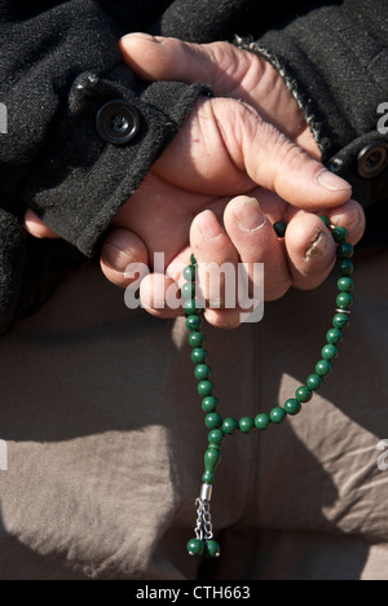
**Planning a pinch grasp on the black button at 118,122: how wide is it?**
Around 2.2 cm

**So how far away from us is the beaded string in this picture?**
Around 53.8 cm

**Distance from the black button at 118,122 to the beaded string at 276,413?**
Around 16.6 cm

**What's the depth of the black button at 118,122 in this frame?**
Around 52.2 cm

